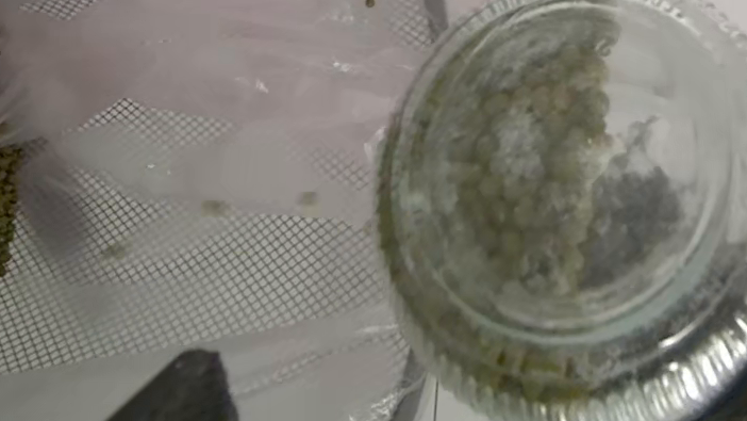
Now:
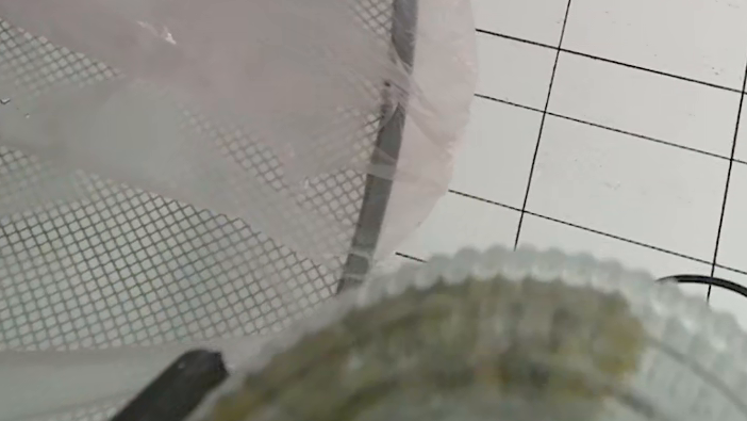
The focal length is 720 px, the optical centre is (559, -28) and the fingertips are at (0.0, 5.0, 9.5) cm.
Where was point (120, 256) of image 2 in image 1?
[258, 268]
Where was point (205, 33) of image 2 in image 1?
[288, 77]
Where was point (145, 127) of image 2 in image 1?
[258, 162]
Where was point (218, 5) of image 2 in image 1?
[293, 53]
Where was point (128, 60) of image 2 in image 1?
[235, 113]
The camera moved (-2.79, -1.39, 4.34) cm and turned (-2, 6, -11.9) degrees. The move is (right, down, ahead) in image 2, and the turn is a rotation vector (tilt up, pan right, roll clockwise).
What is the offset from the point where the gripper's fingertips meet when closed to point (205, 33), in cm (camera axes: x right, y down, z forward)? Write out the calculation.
Same point in image 1: (288, 77)
Lens distortion: small, but non-square pixels can throw off triangulation
Depth ≈ 21.6 cm
Right of the camera ≈ -10.7 cm
Down from the camera ≈ 1.7 cm
From the fingertips = (right, down, depth) - fingertips = (-10.7, 1.7, 21.6) - (0.0, 5.0, 9.5) = (-10.7, -3.3, 12.1) cm
Is that point where the fingertips would close? no
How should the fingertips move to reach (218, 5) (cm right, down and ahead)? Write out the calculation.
Same point in image 1: (293, 53)
Lens distortion: small, but non-square pixels can throw off triangulation
Depth ≈ 21.2 cm
Right of the camera = (x - centre x) * depth / focal length = (218 - 559) * 21.2 / 720 = -10.0 cm
Down from the camera = (y - centre y) * depth / focal length = (5 - (-28)) * 21.2 / 720 = 1.0 cm
From the fingertips = (right, down, depth) - fingertips = (-10.0, 1.0, 21.2) - (0.0, 5.0, 9.5) = (-10.0, -4.0, 11.7) cm
Is that point where the fingertips would close? no
